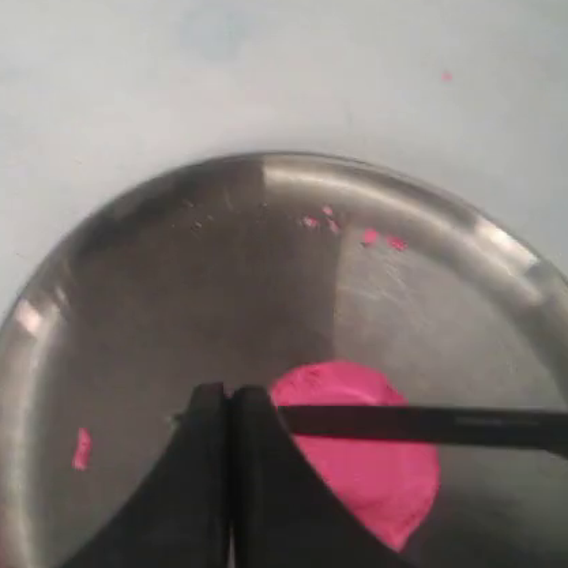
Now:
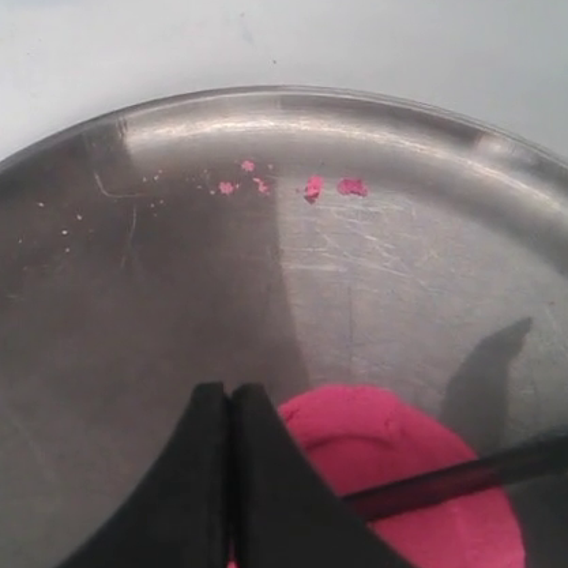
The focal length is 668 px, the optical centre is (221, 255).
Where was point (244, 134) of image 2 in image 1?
[331, 189]
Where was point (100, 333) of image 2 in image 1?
[208, 296]
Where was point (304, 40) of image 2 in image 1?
[390, 129]
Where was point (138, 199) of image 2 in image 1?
[249, 216]
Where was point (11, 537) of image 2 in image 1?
[136, 399]
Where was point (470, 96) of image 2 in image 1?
[501, 199]
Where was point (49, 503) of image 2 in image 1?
[160, 387]
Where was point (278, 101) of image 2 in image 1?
[361, 172]
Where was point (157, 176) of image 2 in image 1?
[265, 203]
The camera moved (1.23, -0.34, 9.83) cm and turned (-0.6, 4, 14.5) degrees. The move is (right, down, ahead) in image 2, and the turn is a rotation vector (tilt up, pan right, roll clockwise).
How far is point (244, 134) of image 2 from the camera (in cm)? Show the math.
Same point in image 1: (331, 189)
Lens distortion: small
Corrected for the turn = (331, 189) rotated by (0.6, -4, -14.5) degrees = (263, 163)
Shift in y = 163 - 134 = 29 px
Pixels from centre = 163 - 255 = -92 px
Depth = (focal length × move down - pixels from centre × move ahead) / shift = (668 × (-0.34) - (-92) × 9.83) / 29 = (-227.12 - (-904.36)) / 29 = 677.24 / 29 = 23.4 cm
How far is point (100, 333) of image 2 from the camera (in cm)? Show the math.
Same point in image 1: (208, 296)
Lens distortion: small
Corrected for the turn = (208, 296) rotated by (0.6, -4, -14.5) degrees = (172, 297)
Shift in x = 172 - 100 = 72 px
Pixels from centre = 172 - 221 = -49 px
Depth = (focal length × move right - pixels from centre × move ahead) / shift = (668 × 1.23 - (-49) × 9.83) / 72 = (821.64 - (-481.67)) / 72 = 1303.31 / 72 = 18.1 cm
